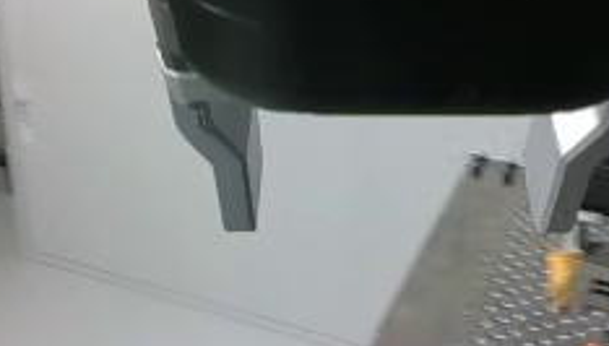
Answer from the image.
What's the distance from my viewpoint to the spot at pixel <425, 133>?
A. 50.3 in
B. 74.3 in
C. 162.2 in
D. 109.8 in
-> A.
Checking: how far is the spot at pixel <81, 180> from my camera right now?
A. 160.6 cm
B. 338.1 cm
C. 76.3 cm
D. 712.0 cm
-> A.
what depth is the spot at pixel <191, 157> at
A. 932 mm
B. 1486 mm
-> B.
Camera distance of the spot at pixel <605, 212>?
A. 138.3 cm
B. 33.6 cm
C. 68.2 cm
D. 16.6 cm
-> B.
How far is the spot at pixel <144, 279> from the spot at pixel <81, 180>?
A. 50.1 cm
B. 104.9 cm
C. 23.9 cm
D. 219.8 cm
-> C.
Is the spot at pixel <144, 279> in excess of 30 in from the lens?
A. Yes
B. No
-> A.
